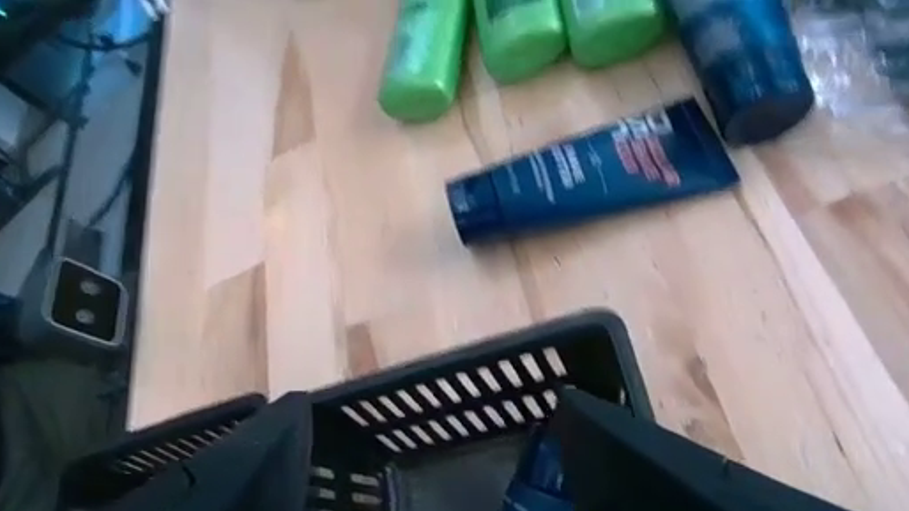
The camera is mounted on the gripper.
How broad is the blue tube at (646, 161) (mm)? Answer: 33 mm
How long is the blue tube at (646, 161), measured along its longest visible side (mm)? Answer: 101 mm
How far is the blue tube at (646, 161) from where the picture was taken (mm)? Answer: 212 mm
